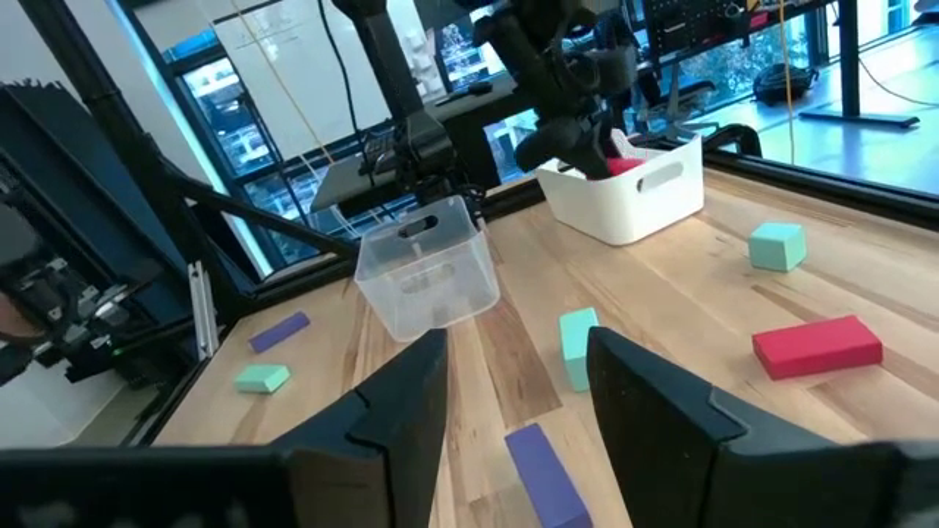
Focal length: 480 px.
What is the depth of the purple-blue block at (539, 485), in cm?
26.8
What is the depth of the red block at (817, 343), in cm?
31.3
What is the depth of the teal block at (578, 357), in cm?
38.3
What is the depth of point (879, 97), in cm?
288.4
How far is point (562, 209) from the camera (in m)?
0.612
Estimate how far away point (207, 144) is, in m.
2.891
